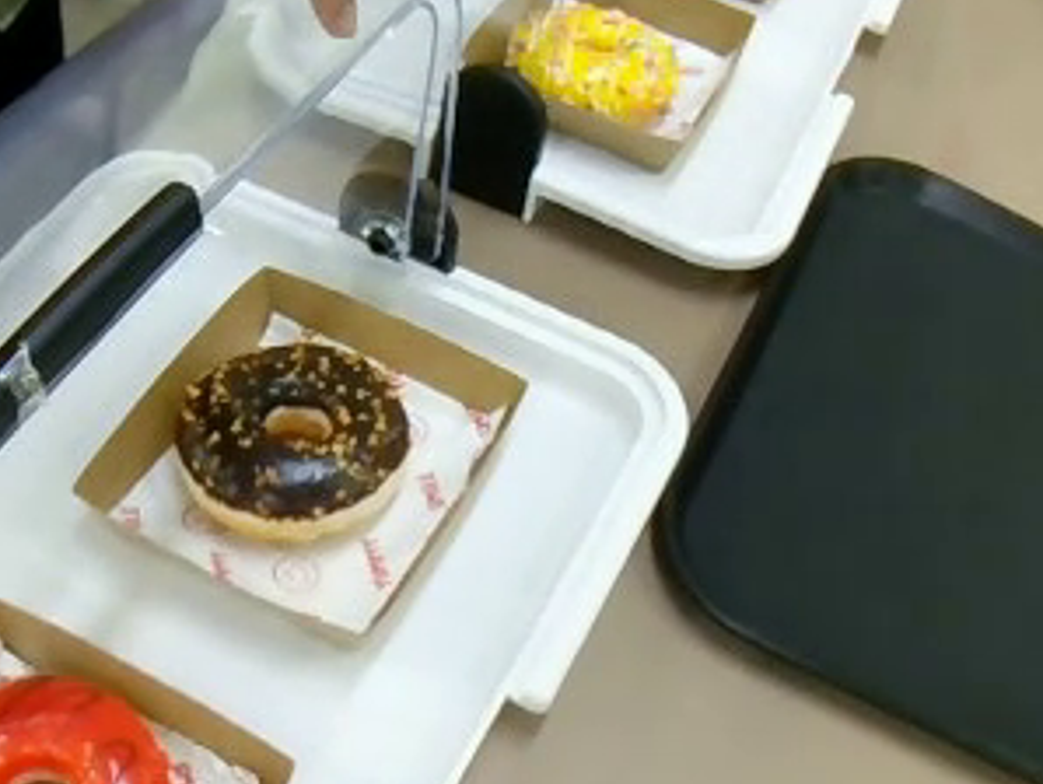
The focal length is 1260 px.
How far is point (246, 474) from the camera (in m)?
0.488
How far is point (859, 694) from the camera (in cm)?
49.3
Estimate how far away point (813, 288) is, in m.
0.616
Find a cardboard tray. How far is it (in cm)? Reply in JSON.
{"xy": [29, 635], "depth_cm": 44.7}
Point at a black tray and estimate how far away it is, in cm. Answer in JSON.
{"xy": [946, 495], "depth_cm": 55.4}
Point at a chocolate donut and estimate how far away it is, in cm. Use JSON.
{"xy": [292, 435], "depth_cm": 50.2}
